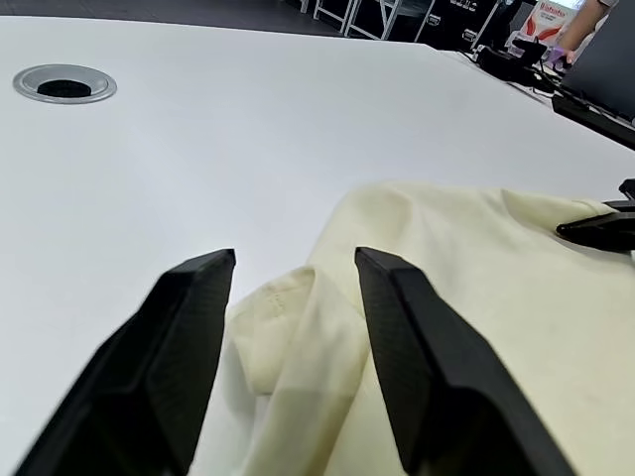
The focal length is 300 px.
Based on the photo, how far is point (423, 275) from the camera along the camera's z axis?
72 millimetres

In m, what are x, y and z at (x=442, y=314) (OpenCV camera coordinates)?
(0.026, 0.013, 0.062)

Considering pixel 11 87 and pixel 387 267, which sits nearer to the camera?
pixel 387 267

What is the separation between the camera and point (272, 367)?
10.7 centimetres

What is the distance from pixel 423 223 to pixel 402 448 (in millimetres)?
155

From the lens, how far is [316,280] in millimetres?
136

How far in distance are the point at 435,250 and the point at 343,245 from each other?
59mm

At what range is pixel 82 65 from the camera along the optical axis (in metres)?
0.236

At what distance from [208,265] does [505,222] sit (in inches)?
8.94

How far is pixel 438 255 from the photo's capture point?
18.2 cm

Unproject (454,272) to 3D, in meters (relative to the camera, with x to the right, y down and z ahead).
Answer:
(0.081, 0.012, 0.177)

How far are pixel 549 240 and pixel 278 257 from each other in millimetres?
209

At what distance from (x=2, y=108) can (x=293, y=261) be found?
206mm

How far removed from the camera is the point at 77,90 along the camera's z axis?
21.4 centimetres

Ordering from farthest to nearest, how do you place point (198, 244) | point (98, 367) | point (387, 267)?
point (198, 244) > point (387, 267) > point (98, 367)

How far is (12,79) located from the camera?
20.1 cm

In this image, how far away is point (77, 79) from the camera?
8.69 inches

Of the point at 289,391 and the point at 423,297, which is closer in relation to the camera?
the point at 423,297

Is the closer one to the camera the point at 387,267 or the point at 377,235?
the point at 387,267

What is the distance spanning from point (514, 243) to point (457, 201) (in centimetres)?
4.8

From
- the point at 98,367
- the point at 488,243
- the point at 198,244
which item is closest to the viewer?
the point at 98,367

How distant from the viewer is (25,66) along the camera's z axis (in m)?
0.215

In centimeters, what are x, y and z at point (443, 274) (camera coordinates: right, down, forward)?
(7.2, 1.3, 17.2)
